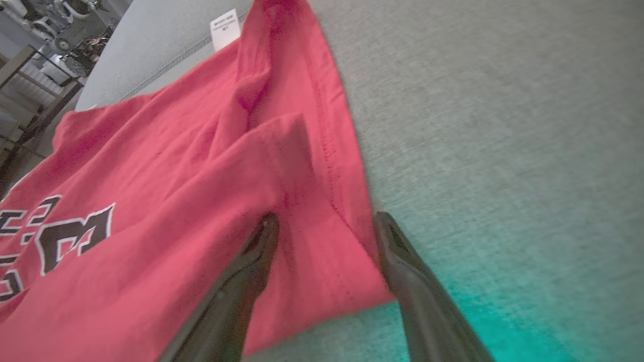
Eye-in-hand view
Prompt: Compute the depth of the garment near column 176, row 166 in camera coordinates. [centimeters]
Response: 15.3 centimeters.

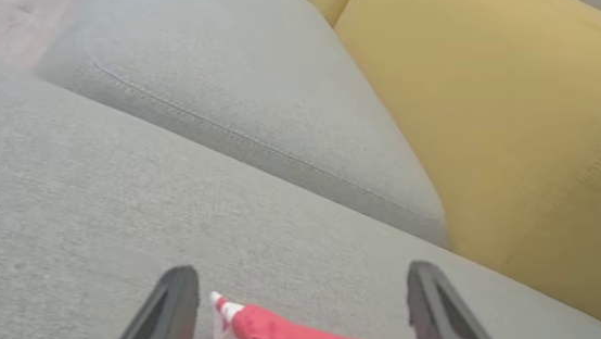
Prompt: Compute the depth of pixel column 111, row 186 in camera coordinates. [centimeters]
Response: 31.5 centimeters.

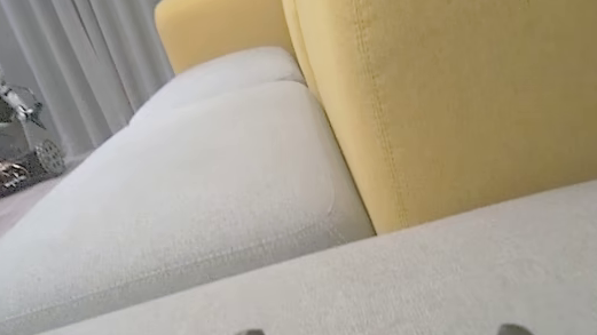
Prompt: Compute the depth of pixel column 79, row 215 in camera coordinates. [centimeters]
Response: 82.4 centimeters.

